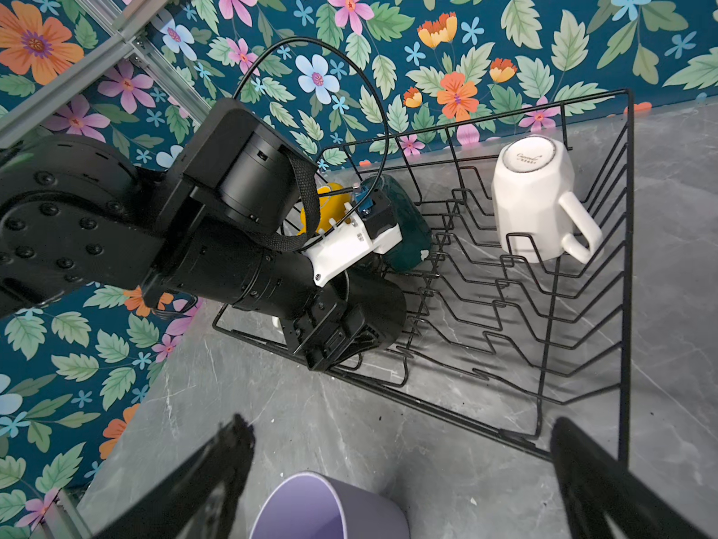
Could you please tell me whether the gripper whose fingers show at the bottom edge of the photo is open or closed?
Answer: Open
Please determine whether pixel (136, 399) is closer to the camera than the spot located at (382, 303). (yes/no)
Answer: no
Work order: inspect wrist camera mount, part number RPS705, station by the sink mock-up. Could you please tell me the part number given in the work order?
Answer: RPS705
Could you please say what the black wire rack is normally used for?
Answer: Holding or drying dishes
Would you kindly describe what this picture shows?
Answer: A black robot arm reaches over a black wire rack holding an upside-down white mug and other items, with a purple cup in front on a grey marbled surface and floral-patterned panels behind.
